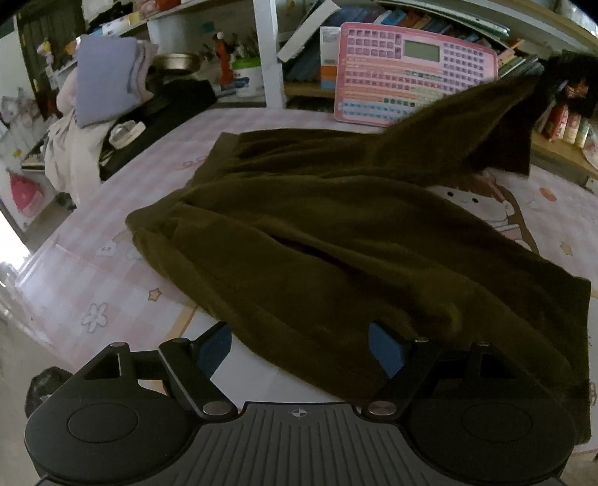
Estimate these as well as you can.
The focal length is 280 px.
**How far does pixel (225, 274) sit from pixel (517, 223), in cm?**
Approx. 35.3 cm.

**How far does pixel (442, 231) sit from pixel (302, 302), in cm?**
Approx. 15.2 cm.

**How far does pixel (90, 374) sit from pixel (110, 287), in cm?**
Approx. 23.5 cm.

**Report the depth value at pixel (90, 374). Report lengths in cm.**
Approx. 6.5 cm.

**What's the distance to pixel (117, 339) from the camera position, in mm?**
Approx. 211 mm.

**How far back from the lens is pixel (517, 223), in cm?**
Approx. 28.6 cm.

